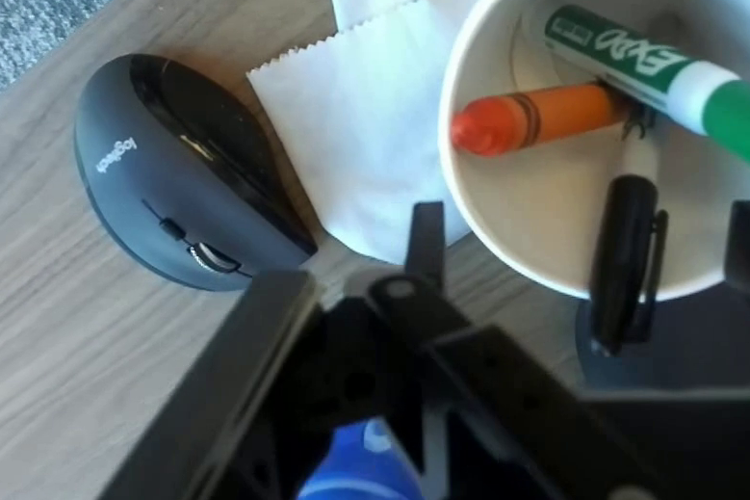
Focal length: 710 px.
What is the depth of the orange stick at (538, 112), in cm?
18.4
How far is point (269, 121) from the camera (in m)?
0.286
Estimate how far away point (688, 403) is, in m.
0.096
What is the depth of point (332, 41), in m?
0.265
